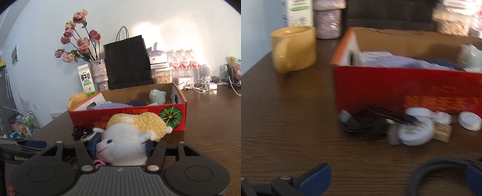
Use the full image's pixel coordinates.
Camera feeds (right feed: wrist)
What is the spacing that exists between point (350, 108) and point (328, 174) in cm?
14.9

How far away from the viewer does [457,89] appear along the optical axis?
248 millimetres

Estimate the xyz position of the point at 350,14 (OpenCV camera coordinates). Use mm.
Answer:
(-41, -247, 597)

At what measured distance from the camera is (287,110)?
0.30 meters

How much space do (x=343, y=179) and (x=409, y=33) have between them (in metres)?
0.35

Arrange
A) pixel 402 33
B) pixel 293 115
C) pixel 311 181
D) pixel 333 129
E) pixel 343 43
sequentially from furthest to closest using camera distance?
pixel 402 33, pixel 343 43, pixel 293 115, pixel 333 129, pixel 311 181

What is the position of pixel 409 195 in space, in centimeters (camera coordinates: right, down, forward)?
(3.8, 8.2, 16.4)

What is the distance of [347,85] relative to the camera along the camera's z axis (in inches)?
9.99

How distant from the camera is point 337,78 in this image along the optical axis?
0.818 feet

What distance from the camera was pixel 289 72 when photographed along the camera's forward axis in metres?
0.42

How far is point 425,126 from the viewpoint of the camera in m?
0.22

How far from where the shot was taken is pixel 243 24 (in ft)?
2.39

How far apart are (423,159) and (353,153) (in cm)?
7.5

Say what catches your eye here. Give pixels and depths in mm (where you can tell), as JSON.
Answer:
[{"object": "yellow mug", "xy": [294, 52], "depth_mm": 399}, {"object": "coiled black cable", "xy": [429, 179]}, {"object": "black USB cable", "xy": [367, 121]}, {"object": "red cardboard box", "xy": [429, 96], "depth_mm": 255}]

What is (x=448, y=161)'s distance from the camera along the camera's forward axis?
187 millimetres

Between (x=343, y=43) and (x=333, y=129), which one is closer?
(x=333, y=129)

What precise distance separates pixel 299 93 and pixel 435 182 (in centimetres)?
25.0

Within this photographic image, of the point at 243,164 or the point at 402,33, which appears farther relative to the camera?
the point at 402,33
